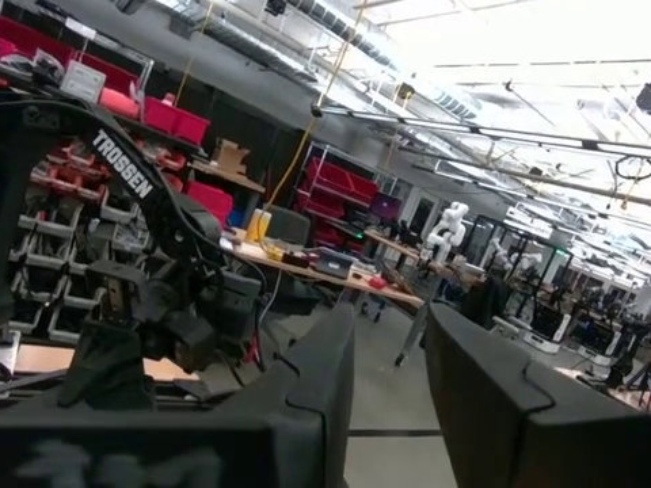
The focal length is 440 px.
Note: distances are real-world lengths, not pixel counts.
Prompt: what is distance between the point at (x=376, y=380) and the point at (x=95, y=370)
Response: 10.4 feet

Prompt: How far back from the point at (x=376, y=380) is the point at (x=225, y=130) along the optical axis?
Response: 5.3 feet

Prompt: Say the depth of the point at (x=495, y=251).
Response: 16.8 feet

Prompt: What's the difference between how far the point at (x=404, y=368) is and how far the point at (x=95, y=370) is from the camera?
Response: 11.3 feet

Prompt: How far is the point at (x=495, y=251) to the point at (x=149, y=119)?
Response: 13.9 feet

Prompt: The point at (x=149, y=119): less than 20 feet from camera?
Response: Yes

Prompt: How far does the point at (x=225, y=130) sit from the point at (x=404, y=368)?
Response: 10.5 feet

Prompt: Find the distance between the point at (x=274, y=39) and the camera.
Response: 16.0 feet

